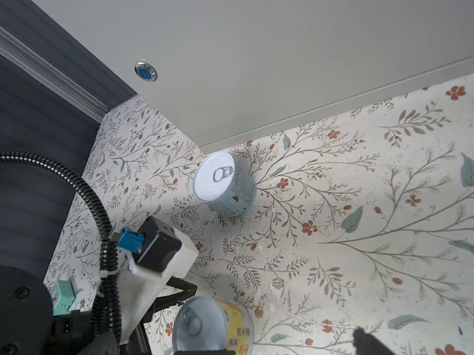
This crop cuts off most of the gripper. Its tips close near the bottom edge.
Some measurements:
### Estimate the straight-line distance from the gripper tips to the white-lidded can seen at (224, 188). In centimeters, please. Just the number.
24.0

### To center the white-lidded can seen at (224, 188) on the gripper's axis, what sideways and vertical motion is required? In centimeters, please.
1.3 left / 3.4 down

